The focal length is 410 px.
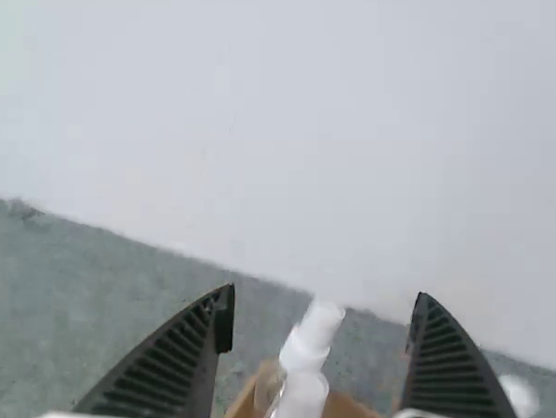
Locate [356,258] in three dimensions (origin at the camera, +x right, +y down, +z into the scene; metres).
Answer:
(0.076, 0.049, 0.403)

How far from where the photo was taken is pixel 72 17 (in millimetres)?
366

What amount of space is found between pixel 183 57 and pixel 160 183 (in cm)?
13.4

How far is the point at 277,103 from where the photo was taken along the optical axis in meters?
0.35

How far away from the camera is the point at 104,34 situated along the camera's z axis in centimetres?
36.6

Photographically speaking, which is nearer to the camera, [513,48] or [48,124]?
[513,48]

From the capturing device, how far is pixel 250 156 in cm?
38.5

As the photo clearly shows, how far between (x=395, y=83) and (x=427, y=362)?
0.26 meters

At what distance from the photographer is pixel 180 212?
0.44 m

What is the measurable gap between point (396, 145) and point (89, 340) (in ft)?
0.97

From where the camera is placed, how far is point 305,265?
0.42 metres

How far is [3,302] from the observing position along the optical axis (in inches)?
14.27

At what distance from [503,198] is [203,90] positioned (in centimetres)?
26.4

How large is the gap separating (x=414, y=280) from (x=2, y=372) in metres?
0.35

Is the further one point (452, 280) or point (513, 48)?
point (452, 280)

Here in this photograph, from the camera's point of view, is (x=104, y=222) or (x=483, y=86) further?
(x=104, y=222)

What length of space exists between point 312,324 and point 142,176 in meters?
0.26

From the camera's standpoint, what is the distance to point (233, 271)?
1.448ft

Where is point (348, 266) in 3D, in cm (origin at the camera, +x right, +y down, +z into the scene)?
(7.0, 5.7, 40.9)

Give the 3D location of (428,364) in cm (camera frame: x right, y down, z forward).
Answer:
(3.3, 3.4, 9.0)

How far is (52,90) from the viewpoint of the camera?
0.41 meters
